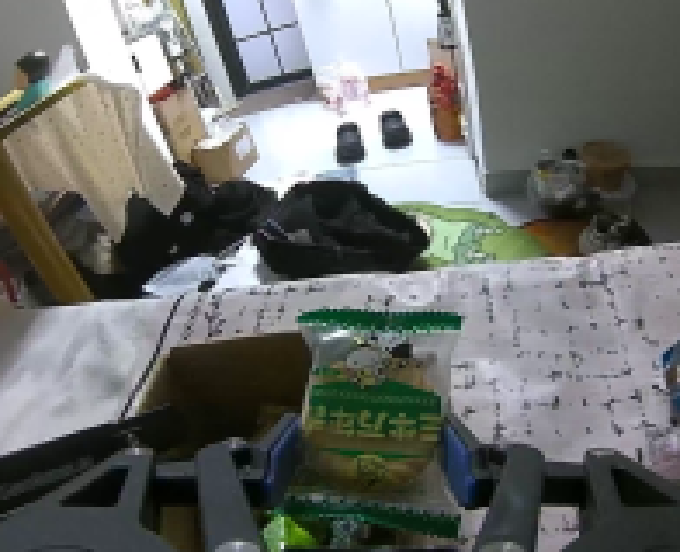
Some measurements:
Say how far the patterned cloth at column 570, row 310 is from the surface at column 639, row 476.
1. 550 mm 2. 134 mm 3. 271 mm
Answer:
3.
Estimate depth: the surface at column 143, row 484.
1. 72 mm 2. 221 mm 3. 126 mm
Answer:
1.
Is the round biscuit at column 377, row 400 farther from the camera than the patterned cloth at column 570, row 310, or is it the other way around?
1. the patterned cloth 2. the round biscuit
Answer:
1.
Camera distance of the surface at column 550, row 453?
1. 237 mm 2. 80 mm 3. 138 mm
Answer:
1.
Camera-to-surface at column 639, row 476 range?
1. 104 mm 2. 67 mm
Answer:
2.
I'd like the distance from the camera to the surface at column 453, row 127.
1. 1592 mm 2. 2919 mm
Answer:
1.
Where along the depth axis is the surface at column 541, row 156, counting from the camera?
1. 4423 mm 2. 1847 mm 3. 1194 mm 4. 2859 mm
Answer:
3.
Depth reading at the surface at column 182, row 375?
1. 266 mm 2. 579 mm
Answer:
1.
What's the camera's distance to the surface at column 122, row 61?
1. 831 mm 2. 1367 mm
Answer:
2.
